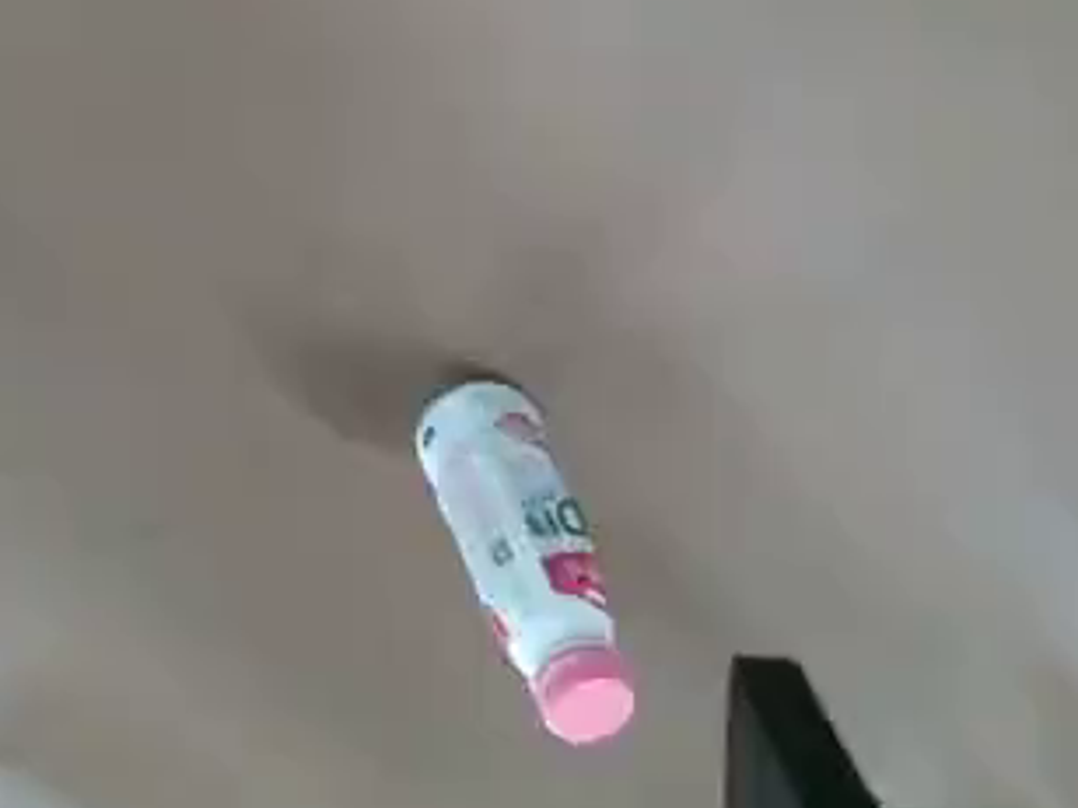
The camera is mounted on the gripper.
Question: Does the pink cap at (586, 690) fit in 4 inches of space side to side?
Answer: yes

Question: width of the white bottle, in inches?
Answer: approximately 2.3 inches

Question: What's the as-the-crow-flies distance from the pink cap at (586, 690) to the white bottle at (516, 515), in inches?
Answer: approximately 3.6 inches

